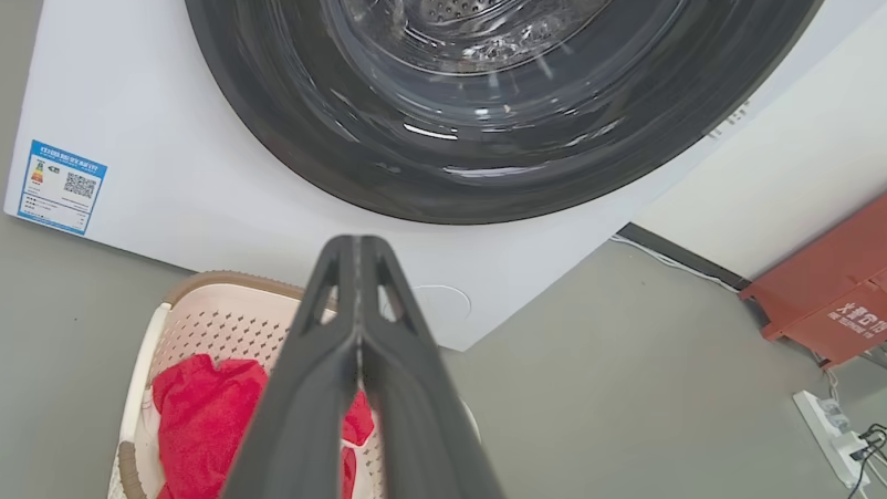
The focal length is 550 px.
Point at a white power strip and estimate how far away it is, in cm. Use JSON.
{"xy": [822, 413], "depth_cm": 142.8}
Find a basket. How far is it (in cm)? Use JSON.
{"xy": [227, 311], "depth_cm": 54.5}
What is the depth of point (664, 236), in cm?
159.0
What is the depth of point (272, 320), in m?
0.56
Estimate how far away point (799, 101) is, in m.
1.26
